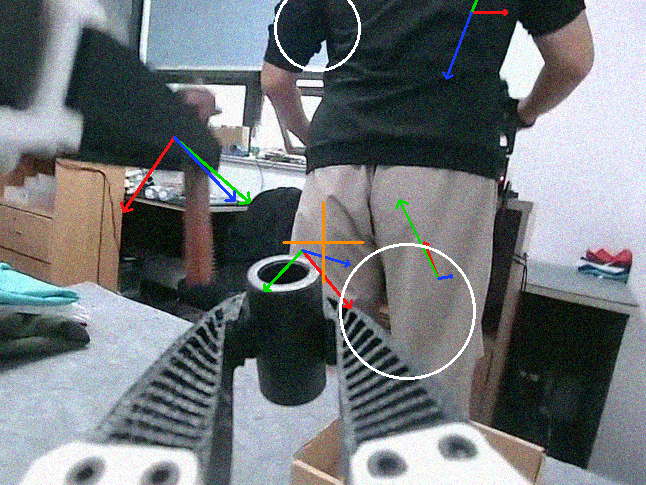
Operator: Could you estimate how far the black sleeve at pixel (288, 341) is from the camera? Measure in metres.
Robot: 0.118
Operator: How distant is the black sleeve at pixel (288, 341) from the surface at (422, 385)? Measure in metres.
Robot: 0.039
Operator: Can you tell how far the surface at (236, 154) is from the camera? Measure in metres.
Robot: 2.443
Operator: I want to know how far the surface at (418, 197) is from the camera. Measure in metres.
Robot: 0.703
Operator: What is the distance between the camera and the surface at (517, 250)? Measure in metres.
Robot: 1.115
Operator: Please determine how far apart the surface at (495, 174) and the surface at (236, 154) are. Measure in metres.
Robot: 1.890
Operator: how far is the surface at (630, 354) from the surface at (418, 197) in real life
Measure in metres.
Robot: 1.060
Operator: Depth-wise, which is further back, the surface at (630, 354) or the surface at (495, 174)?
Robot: surface at (630, 354)
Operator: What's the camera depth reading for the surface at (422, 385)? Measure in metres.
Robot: 0.092
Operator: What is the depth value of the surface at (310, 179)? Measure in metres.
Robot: 0.819
